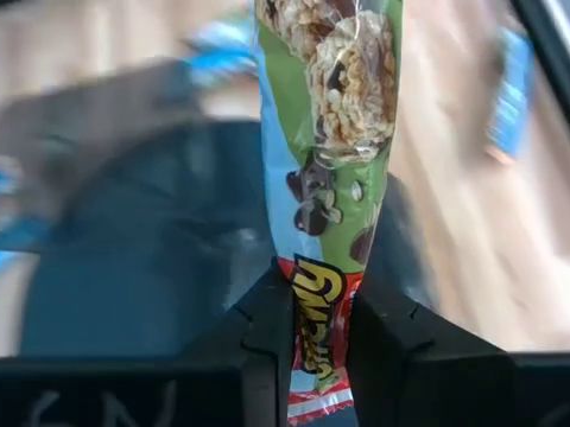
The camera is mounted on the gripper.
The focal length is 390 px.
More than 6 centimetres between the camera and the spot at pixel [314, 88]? yep
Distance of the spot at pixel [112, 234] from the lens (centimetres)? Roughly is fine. 38
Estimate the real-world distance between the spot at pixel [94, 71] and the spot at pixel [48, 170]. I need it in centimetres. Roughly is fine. 13
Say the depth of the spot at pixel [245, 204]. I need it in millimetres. 366
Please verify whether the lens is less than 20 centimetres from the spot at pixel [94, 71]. nope
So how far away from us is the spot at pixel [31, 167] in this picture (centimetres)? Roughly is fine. 38
